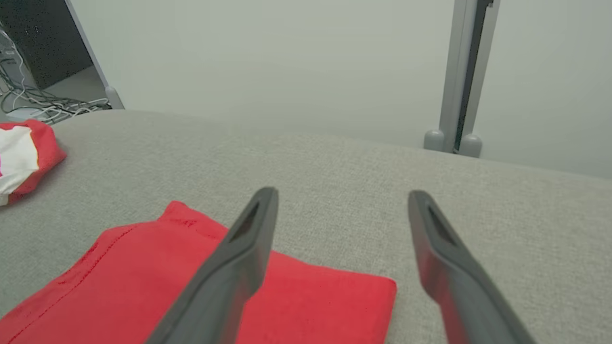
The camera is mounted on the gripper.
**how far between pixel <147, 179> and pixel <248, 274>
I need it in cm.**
About 32.4 cm.

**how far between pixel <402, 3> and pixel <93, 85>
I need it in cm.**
About 180.3 cm.

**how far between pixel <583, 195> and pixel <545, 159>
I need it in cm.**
About 32.1 cm.

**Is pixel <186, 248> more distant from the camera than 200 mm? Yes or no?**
Yes.

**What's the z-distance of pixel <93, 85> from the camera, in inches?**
About 71.7 in from the camera.

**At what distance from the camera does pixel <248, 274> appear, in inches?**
Roughly 3.3 in.

